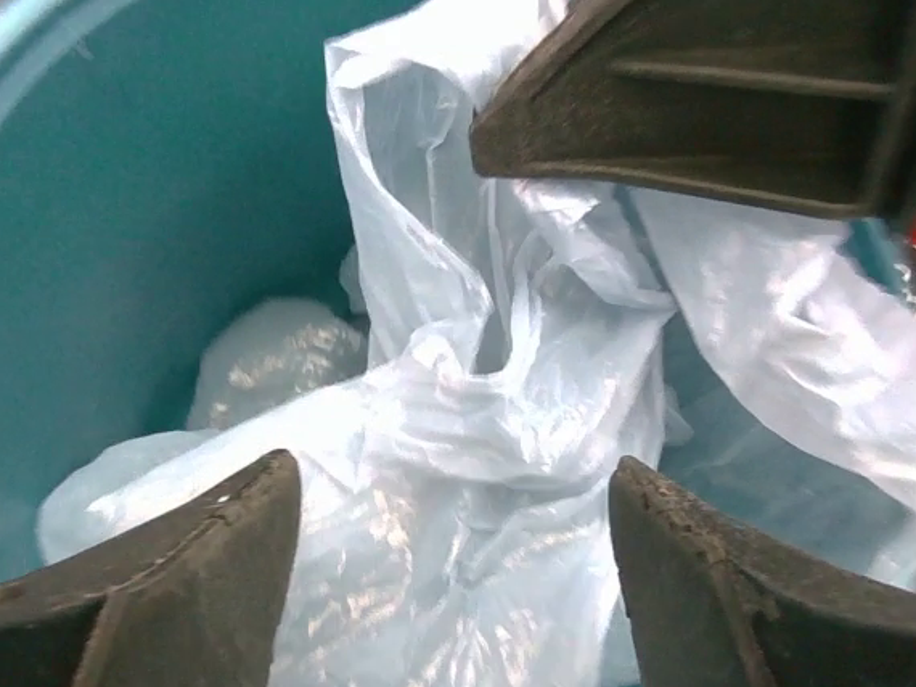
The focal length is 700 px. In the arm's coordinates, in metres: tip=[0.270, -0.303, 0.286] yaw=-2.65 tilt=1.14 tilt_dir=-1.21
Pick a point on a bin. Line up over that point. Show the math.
Bin: at (108, 195)
Spot straight below the gripper: (434, 476)
Error right in the picture ≈ -0.086 m
Error up in the picture ≈ 0.077 m
Picture right, in the arm's axes = (cos(yaw), sin(yaw)) = (cos(-2.65), sin(-2.65)) = (-0.882, -0.472)
Picture up, in the arm's axes = (-sin(yaw), cos(yaw)) = (0.472, -0.882)
Move = error right * picture right + error up * picture up = -0.086 * (-0.882, -0.472) + 0.077 * (0.472, -0.882) = (0.112, -0.027) m
Goal = tip + move = (0.270, -0.303) + (0.112, -0.027) = (0.382, -0.330) m
Length of the move = sqrt(0.112^2 + (-0.027)^2) = 0.115 m
Already lined up (within 0.02 m)? 0.115 >= 0.02, so no
